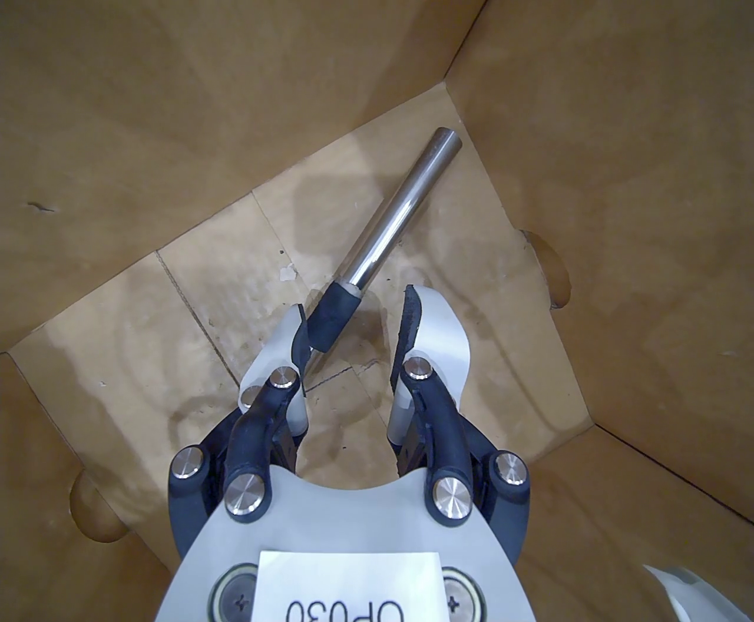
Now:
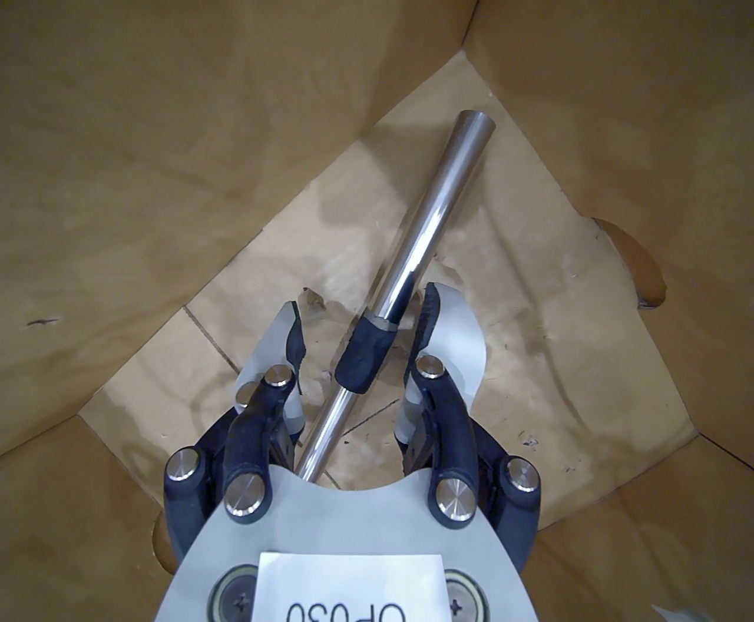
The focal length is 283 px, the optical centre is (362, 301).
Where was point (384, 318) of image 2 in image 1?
[354, 284]
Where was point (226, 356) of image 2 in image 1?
[190, 307]
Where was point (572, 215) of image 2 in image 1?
[509, 227]
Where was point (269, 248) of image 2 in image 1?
[254, 209]
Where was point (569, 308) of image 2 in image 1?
[500, 301]
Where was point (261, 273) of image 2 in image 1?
[241, 230]
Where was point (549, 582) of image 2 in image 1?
hidden
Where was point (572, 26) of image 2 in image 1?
[524, 78]
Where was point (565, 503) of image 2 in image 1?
hidden
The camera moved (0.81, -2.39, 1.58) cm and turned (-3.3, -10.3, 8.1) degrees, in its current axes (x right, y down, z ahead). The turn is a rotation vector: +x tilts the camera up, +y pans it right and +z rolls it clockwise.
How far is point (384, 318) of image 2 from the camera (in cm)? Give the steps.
In image 1: (354, 284)
Lens distortion: small
Corrected for the turn = (354, 284) rotated by (3.3, 10.3, -8.1) degrees = (402, 265)
Disparity in y = 265 - 318 = -53 px
Pixels from centre = 265 - 301 = -36 px
Depth = (focal length × move down - pixels from centre × move ahead) / disparity = (283 × (-2.39) - (-36) × 1.58) / (-53) = (-676.37 - (-56.88)) / (-53) = -619.49 / (-53) = 11.7 cm
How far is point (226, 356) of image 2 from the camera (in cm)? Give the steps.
In image 1: (190, 307)
Lens distortion: small
Corrected for the turn = (190, 307) rotated by (3.3, 10.3, -8.1) degrees = (255, 310)
Disparity in y = 310 - 356 = -46 px
Pixels from centre = 310 - 301 = 9 px
Depth = (focal length × move down - pixels from centre × move ahead) / disparity = (283 × (-2.39) - 9 × 1.58) / (-46) = (-676.37 - 14.22) / (-46) = -690.59 / (-46) = 15.0 cm
